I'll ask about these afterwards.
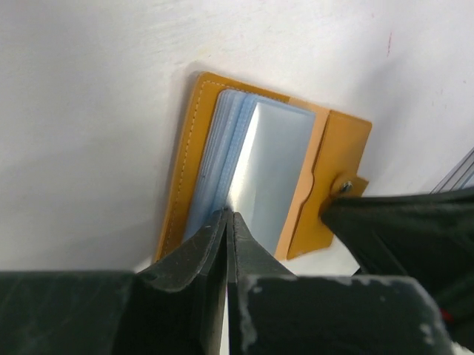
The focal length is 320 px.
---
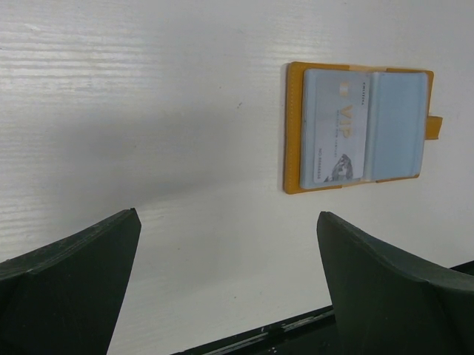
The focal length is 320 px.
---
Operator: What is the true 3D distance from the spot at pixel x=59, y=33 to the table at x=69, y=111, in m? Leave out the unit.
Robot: 0.043
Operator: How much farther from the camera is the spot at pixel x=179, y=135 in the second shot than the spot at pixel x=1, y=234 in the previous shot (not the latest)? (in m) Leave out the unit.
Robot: 0.114
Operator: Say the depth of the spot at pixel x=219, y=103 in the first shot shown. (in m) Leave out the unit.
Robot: 0.142
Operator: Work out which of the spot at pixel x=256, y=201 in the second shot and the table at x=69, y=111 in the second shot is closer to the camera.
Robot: table at x=69, y=111 in the second shot
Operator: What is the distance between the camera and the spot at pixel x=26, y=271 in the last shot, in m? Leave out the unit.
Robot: 0.076
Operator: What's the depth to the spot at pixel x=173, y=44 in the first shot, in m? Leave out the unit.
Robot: 0.125
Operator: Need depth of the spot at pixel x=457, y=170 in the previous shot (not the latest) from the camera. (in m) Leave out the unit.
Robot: 0.459
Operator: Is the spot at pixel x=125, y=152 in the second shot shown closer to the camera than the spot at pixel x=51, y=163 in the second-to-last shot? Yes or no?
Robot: no
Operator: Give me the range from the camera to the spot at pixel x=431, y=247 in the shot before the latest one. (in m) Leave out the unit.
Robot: 0.168
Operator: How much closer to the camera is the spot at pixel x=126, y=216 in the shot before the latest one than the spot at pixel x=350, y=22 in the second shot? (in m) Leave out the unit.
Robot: 0.124
